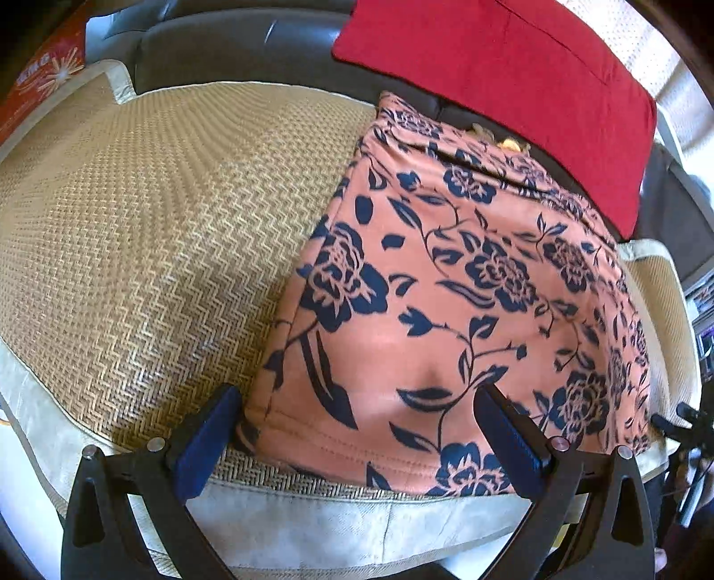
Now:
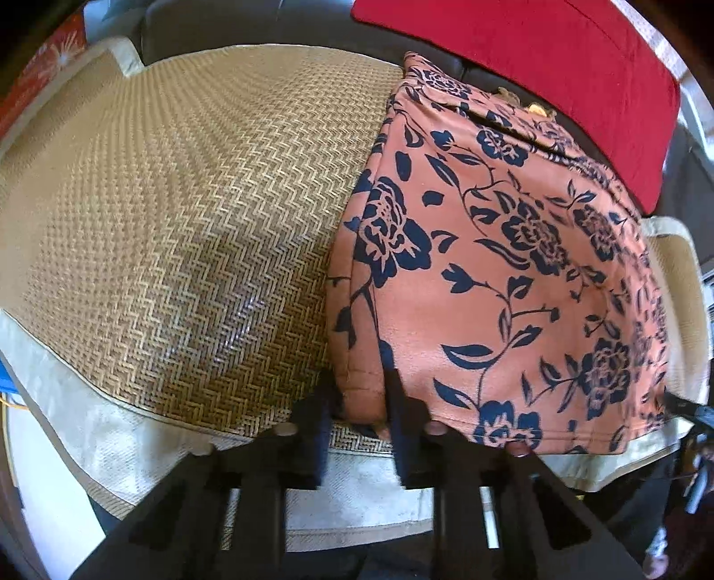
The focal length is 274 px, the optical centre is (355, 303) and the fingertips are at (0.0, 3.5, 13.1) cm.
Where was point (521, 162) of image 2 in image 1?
[490, 199]
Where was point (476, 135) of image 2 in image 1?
[443, 175]
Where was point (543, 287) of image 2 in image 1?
[509, 325]
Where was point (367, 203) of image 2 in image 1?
[321, 249]
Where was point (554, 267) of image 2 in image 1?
[520, 304]
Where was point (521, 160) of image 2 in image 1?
[490, 198]
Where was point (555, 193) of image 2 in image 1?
[524, 229]
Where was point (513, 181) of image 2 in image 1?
[480, 219]
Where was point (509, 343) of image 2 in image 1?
[470, 384]
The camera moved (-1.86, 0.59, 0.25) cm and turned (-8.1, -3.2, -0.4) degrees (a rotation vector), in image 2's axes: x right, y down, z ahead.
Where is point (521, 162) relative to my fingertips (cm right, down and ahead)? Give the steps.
In image 1: (490, 199)
Lens distortion: too large to triangulate
Depth by eye ≈ 20.5 cm
Right of the camera ≈ 16.4 cm
Down from the camera ≈ -13.9 cm
Offset = (right, down, depth) - fingertips = (16.4, -13.9, 20.5) - (0.0, 3.5, 13.1) = (16.4, -17.4, 7.4) cm
Would the fingertips close on that exact spot? no
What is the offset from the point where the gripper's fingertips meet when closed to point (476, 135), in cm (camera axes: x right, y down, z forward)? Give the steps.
In image 1: (443, 175)
Lens distortion: too large to triangulate
Depth by eye ≈ 20.2 cm
Right of the camera ≈ 11.4 cm
Down from the camera ≈ -15.8 cm
Offset = (right, down, depth) - fingertips = (11.4, -15.8, 20.2) - (0.0, 3.5, 13.1) = (11.4, -19.3, 7.1) cm
Would the fingertips close on that exact spot? no
